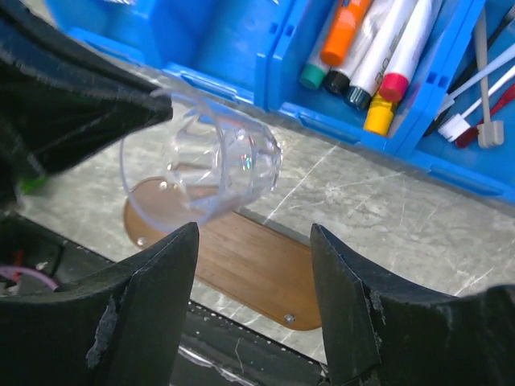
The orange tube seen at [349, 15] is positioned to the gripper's right.
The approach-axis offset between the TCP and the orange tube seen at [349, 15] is 304 millimetres.
